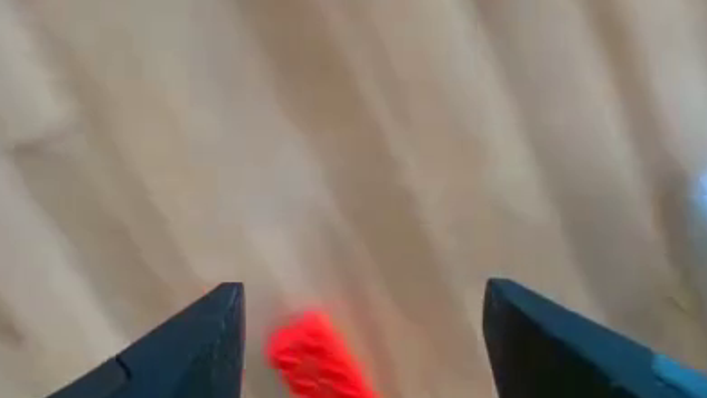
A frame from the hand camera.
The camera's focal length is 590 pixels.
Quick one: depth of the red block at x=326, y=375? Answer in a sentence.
From the viewpoint of this photo, the red block at x=326, y=375 is 28.9 cm away.
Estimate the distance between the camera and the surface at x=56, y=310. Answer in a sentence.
In camera coordinates, the surface at x=56, y=310 has a depth of 28.5 cm.
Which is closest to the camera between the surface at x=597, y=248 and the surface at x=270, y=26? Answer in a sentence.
Comparing the surface at x=597, y=248 and the surface at x=270, y=26, the smaller distance from the camera belongs to the surface at x=270, y=26.
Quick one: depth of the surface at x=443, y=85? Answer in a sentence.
In camera coordinates, the surface at x=443, y=85 has a depth of 26.8 cm.
